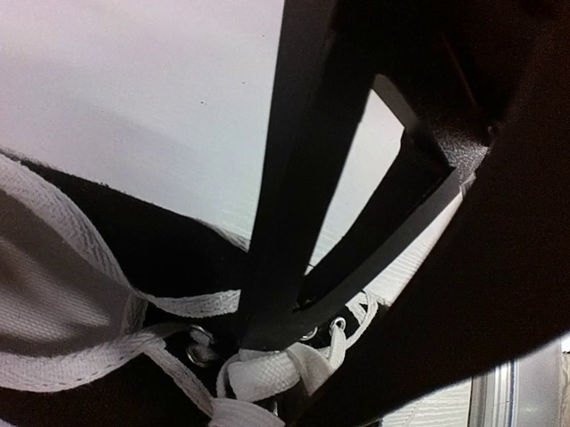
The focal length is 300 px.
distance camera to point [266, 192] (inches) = 2
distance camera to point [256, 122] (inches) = 8
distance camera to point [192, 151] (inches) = 6
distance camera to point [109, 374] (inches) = 2
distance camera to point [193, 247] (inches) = 3
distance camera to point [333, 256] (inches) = 3
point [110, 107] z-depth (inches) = 6
